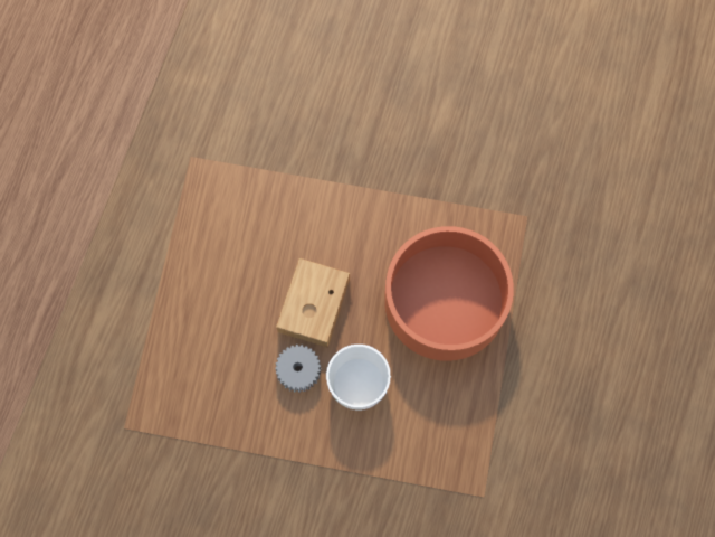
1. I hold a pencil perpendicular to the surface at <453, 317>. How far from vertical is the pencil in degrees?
Approximately 0°
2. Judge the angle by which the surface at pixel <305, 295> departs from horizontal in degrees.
Approximately 0°
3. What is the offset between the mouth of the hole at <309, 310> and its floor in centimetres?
Approximately 0.4 centimetres
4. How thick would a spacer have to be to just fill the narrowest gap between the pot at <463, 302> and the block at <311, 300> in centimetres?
Approximately 3.6 centimetres
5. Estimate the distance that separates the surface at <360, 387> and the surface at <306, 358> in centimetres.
Approximately 5.9 centimetres
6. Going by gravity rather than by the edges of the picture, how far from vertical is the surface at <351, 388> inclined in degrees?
Approximately 90°
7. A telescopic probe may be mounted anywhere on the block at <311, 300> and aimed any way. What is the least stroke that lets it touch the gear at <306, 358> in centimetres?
Approximately 0.8 centimetres
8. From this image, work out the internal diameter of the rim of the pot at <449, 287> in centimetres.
Approximately 10.9 centimetres
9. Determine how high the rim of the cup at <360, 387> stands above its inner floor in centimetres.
Approximately 4.0 centimetres
